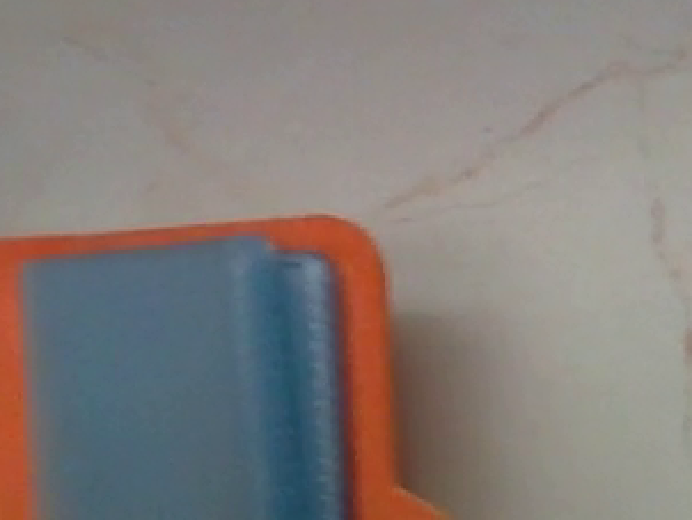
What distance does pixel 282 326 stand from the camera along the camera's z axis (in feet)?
0.329

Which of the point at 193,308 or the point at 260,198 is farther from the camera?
the point at 260,198

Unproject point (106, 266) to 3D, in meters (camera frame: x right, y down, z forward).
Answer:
(-0.030, 0.001, 0.115)

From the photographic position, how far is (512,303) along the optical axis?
4.63 inches

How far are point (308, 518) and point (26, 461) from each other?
0.173 feet

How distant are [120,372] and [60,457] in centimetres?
1.7

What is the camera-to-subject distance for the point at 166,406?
0.350 ft

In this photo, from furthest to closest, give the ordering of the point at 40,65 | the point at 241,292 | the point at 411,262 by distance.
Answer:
the point at 40,65 > the point at 411,262 > the point at 241,292

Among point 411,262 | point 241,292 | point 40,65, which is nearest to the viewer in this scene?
point 241,292

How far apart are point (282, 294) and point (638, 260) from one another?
4.4 cm

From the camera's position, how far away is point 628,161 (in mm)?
110

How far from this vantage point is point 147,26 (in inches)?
5.64

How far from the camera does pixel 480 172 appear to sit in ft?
0.391

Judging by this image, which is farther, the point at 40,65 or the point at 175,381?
the point at 40,65

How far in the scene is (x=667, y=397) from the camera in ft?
0.356

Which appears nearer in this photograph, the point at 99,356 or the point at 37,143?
the point at 99,356

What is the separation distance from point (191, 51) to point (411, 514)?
0.078 meters

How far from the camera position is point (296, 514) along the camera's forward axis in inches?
3.90

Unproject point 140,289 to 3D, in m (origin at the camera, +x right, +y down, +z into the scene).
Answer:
(-0.024, 0.004, 0.110)

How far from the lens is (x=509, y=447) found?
0.118 meters

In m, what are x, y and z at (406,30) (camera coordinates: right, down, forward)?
(0.008, -0.031, 0.124)

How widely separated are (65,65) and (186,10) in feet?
0.081

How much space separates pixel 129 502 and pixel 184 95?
6.2 cm
